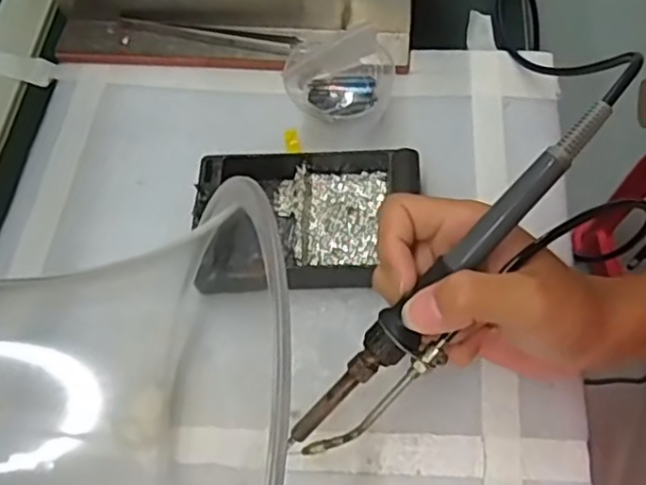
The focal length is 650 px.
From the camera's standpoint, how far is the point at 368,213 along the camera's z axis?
0.378 metres

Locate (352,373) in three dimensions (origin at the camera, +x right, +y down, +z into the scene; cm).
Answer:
(1.4, 5.8, 29.6)

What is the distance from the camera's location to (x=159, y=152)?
0.426 m

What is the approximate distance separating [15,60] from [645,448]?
0.497 metres

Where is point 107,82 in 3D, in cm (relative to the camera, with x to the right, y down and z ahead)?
(-14.5, -11.0, 45.1)

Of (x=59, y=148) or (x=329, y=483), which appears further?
(x=59, y=148)

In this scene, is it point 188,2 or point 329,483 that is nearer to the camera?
point 329,483

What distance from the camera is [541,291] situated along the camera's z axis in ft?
0.880

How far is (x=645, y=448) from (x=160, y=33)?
0.421 metres

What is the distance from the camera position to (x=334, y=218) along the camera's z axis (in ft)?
1.231

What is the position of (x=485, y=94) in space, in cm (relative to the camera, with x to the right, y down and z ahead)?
(10.8, -9.8, 41.1)

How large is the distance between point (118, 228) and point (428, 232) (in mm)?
203

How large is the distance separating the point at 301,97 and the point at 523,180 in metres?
0.175

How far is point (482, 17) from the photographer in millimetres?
452

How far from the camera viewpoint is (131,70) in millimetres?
451

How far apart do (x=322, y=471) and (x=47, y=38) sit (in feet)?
1.142

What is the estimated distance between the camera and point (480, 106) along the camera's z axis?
1.342 feet

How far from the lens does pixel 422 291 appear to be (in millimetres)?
276

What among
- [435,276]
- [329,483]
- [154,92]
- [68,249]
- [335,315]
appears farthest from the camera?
[154,92]

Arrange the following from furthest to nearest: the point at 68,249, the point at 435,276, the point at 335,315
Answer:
the point at 68,249, the point at 335,315, the point at 435,276

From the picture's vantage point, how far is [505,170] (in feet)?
1.288

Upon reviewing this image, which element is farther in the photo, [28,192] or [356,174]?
[28,192]

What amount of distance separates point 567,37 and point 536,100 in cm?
148.5
